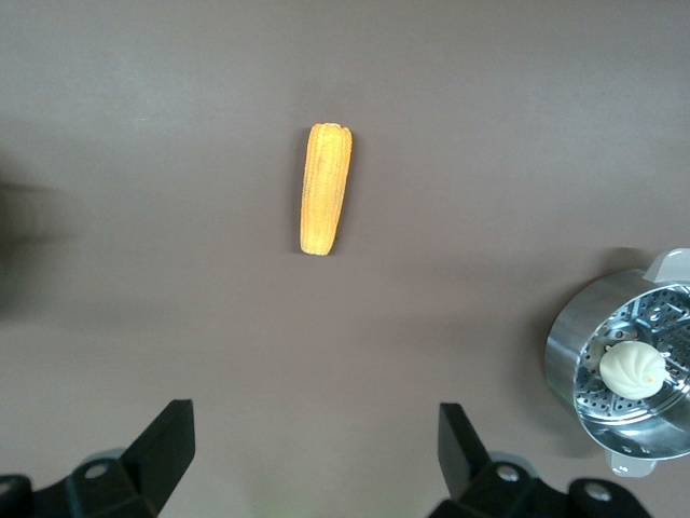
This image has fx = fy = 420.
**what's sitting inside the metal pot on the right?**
there's a white, swirled bun in it.

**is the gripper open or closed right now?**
it's open, with its two black fingers spread well apart.

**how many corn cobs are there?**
there's just one corn cob.

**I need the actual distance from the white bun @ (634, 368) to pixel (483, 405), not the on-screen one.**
20.1 centimeters.

